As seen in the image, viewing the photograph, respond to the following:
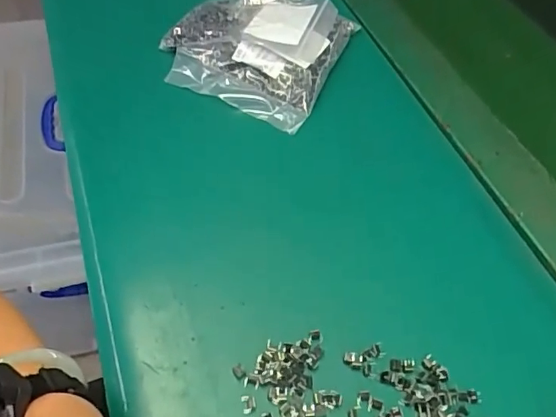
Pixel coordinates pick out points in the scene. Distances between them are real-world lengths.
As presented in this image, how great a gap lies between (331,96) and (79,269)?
46.0cm

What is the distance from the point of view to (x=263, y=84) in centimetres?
44.5

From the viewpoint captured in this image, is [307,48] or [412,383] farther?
[307,48]

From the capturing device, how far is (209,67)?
0.452 metres

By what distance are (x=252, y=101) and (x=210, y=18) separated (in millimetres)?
101

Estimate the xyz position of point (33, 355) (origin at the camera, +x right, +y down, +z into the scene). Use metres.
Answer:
(-0.130, 0.078, 0.269)

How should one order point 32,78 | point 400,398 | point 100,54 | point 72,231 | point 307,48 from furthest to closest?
point 32,78 > point 100,54 > point 72,231 > point 307,48 > point 400,398

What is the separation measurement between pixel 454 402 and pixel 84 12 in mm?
798

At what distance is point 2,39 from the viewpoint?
979 mm

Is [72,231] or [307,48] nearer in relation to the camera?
[307,48]

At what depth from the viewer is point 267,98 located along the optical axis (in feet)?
1.447

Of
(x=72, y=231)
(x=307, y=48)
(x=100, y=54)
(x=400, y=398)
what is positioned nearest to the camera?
(x=400, y=398)

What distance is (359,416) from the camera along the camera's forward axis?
0.286m

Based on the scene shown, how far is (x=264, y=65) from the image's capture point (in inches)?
17.60

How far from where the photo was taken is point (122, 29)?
32.96 inches

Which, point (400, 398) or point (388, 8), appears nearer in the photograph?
point (400, 398)

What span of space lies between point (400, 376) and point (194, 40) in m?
0.326

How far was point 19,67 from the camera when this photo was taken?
3.147ft

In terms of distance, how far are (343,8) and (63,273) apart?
515mm

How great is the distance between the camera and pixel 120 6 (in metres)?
0.823

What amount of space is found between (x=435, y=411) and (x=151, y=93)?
0.741 m

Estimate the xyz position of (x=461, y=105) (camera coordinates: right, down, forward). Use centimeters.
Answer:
(16.0, -9.0, 45.3)

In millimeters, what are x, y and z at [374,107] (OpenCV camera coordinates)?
(83, -88, 447)
